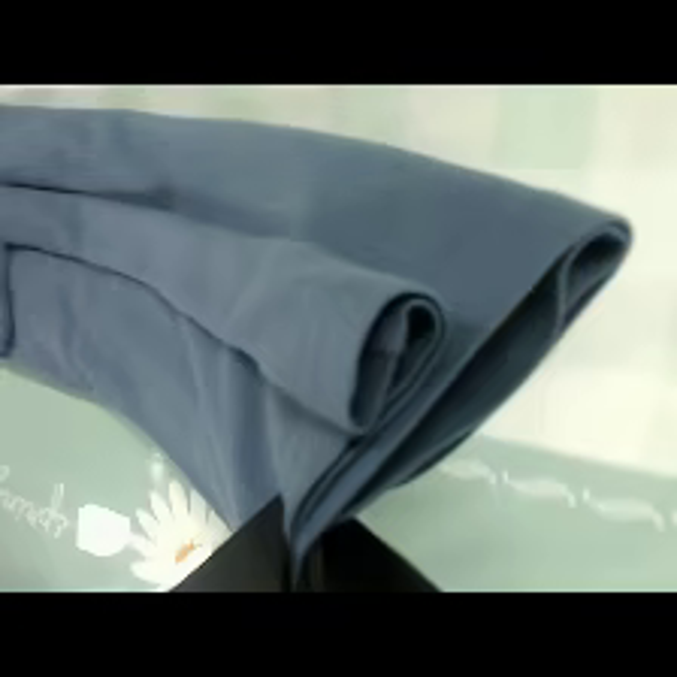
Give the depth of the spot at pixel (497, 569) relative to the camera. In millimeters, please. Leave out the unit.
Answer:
337
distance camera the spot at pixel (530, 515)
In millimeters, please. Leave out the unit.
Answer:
325
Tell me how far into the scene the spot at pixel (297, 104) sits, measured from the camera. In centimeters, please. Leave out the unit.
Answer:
33.2
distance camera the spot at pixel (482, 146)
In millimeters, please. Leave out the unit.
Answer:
291
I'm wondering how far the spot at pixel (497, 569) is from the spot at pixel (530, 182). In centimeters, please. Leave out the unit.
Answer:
18.1
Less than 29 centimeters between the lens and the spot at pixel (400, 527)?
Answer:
No.
